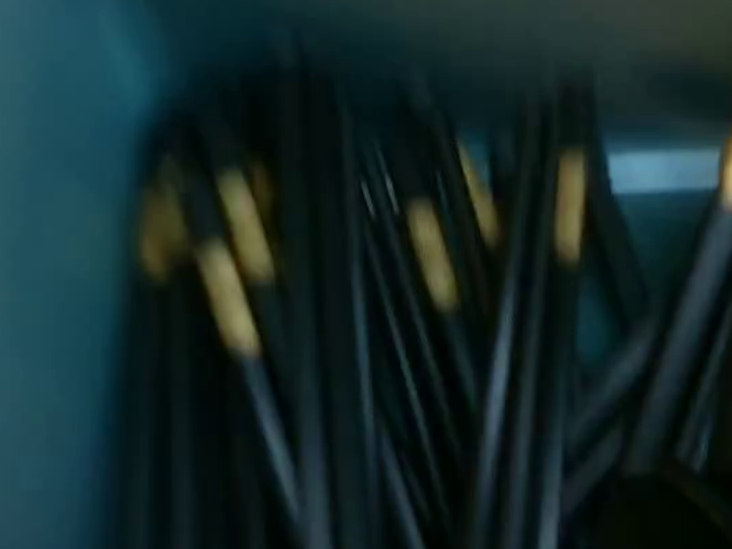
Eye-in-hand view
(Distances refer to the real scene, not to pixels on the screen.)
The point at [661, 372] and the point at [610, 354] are 1.1 centimetres apart.
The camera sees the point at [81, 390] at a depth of 24.6 centimetres.
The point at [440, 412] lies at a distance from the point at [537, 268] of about 3.2 centimetres.
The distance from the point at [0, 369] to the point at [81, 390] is 2.7 centimetres.
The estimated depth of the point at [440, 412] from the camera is 22.9 centimetres.
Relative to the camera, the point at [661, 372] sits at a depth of 22.7 centimetres.
